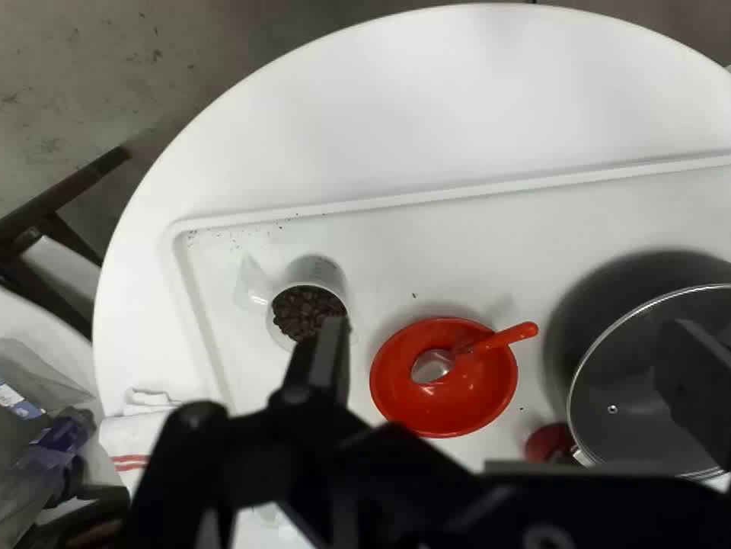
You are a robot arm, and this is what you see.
Find the distance between the jug at [317, 270] and the camera.
A) 1099 millimeters B) 603 millimeters
Answer:
B
depth of the bowl at [467, 405]
A) 1100 millimeters B) 404 millimeters C) 666 millimeters
Answer:
C
Guess how far the point at [720, 498] is from the lens.
A) 43 millimeters B) 13 millimeters C) 23 millimeters D) 79 millimeters
Answer:
D
How far away from the viewer does the point at [702, 121] sit?
A) 534 millimeters B) 320 millimeters
Answer:
A
Which one is more distant from the lens: the point at [629, 213] or the point at [450, 415]?
A) the point at [450, 415] B) the point at [629, 213]
Answer:
A
How far from the camera would you say the point at [132, 180] is?
A) 1415 millimeters B) 7621 millimeters C) 2480 millimeters D) 4347 millimeters
Answer:
A
